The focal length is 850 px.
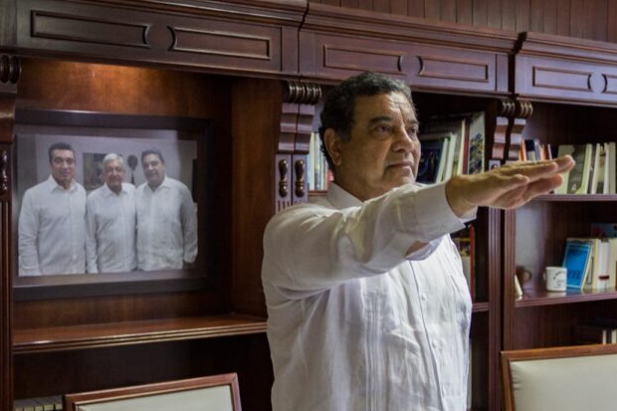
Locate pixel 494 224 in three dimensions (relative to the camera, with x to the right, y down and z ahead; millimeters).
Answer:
(685, 70, 3149)

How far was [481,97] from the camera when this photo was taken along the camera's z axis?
9.99 ft

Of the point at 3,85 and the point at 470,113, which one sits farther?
the point at 470,113

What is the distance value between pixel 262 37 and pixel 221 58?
153 mm

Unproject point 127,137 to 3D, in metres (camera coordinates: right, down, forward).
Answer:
(-0.56, -0.21, 2.67)

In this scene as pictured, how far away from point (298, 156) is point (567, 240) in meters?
1.57

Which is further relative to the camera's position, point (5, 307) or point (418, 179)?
point (418, 179)

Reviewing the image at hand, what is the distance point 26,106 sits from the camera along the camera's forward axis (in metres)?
2.49

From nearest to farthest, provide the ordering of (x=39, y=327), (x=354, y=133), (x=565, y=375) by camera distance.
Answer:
(x=354, y=133) → (x=565, y=375) → (x=39, y=327)

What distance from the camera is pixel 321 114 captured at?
5.61 feet

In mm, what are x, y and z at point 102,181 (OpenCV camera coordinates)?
(-632, -73, 2630)

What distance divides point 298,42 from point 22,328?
46.3 inches

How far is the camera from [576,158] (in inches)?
142

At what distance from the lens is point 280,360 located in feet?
5.08

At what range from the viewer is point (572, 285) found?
11.7 feet

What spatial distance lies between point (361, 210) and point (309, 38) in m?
1.49

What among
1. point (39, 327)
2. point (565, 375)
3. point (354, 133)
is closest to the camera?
point (354, 133)

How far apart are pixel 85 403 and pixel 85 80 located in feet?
3.98

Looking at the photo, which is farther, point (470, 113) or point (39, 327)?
point (470, 113)

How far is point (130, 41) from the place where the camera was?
2.30m

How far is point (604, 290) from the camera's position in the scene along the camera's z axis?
3.52 metres

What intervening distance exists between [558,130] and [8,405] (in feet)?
8.36

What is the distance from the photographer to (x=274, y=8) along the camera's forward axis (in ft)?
8.27
